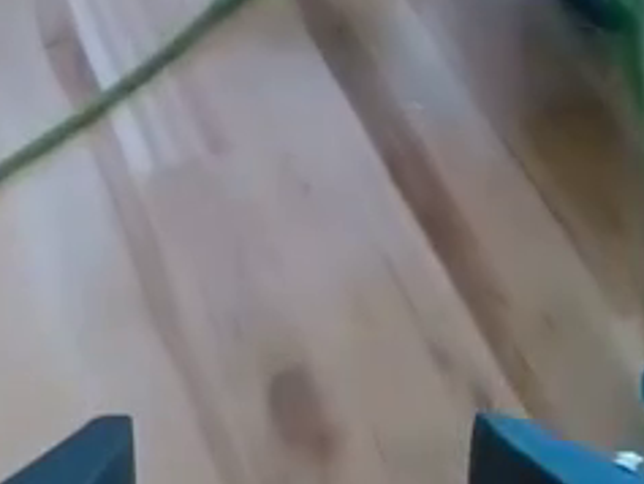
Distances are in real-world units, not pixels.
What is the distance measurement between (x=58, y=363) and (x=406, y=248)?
0.125 metres

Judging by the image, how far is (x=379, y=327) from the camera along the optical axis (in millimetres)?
295

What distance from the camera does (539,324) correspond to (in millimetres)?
297

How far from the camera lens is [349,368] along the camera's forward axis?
0.287m

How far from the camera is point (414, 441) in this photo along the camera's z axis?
0.897 ft

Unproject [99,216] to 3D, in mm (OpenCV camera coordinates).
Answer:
(-82, -9, 320)

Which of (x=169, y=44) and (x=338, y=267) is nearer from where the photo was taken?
(x=338, y=267)

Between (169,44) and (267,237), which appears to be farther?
(169,44)

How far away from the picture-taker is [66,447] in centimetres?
9.1

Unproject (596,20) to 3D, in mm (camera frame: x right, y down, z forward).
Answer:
(98, -80, 338)

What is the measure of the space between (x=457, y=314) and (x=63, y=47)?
198 mm

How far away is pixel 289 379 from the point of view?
28.4cm

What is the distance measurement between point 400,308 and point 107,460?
21.7 centimetres

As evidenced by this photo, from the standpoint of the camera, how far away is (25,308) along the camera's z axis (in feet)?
0.975

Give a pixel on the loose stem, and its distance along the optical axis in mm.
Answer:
[85,112], 347 mm

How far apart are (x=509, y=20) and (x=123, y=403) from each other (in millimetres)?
220

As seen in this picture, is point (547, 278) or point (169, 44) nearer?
point (547, 278)

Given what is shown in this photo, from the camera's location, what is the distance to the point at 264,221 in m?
0.319
